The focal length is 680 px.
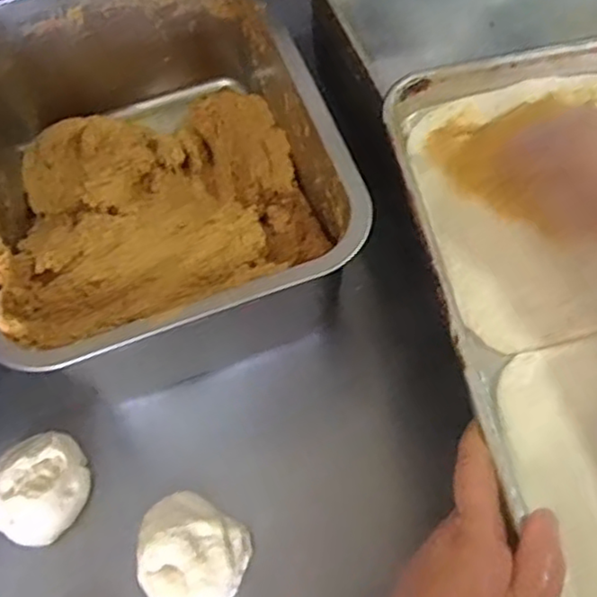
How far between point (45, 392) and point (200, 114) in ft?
0.96

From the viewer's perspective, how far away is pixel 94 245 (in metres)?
0.49

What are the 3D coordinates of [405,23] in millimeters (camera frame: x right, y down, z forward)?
(93, -239, 576)

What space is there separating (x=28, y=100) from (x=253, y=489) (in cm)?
42.5

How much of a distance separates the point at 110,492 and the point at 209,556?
103mm

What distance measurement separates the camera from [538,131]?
38.0cm

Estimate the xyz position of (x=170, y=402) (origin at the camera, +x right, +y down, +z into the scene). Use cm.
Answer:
(-10.1, 8.2, 54.6)

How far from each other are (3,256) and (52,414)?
223mm

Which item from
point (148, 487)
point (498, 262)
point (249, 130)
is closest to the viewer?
point (498, 262)

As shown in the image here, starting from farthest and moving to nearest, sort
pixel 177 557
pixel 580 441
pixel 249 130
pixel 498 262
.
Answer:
1. pixel 249 130
2. pixel 177 557
3. pixel 498 262
4. pixel 580 441

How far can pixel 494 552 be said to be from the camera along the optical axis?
12.71 inches

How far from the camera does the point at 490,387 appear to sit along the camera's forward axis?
390 millimetres

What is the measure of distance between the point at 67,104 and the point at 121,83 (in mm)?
59

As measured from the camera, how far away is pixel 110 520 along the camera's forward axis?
20.52 inches

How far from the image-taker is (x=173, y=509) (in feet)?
1.58

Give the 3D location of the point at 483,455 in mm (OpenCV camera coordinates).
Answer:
(96, 81, 354)

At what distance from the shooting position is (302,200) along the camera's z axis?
58.3 cm

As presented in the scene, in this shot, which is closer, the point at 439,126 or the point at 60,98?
the point at 439,126

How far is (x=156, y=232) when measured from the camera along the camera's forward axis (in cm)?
51.1

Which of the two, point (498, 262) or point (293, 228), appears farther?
point (293, 228)

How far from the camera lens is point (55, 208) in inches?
22.83

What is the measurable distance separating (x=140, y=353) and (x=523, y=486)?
308 mm

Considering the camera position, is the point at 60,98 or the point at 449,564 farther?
the point at 60,98
